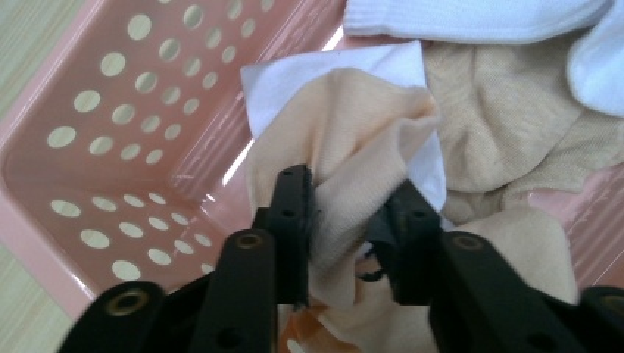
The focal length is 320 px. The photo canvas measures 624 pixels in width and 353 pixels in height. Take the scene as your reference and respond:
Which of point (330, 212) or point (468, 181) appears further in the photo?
point (468, 181)

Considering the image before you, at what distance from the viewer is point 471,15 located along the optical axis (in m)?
0.133

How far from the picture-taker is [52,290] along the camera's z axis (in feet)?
0.293

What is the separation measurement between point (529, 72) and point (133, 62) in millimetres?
152

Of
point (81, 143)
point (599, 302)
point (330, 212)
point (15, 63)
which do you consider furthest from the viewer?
point (15, 63)

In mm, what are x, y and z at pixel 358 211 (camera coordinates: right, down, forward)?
(12, 9, 86)

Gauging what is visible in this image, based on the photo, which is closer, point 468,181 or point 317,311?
point 317,311

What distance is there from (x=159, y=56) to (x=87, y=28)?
0.088ft

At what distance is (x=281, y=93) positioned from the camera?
14.9cm

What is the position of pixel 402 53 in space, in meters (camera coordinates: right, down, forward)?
(0.039, -0.053, 0.137)

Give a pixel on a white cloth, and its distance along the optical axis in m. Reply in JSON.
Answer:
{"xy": [275, 81], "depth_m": 0.148}

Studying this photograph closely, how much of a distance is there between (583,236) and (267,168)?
142 mm

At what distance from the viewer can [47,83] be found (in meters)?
0.094

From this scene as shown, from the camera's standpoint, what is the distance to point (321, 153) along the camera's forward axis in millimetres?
98

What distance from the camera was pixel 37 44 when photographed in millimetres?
193

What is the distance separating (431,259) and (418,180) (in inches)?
2.23

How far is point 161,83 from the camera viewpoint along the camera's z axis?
127 mm

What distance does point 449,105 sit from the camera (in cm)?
13.7
